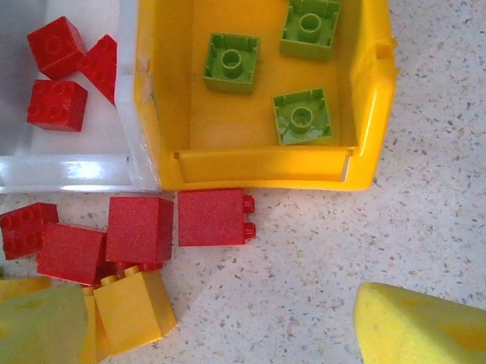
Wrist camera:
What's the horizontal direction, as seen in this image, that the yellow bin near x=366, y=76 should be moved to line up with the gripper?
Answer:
Left.
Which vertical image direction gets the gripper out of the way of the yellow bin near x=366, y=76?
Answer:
Down.
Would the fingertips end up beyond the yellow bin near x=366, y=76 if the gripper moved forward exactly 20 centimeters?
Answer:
Yep.
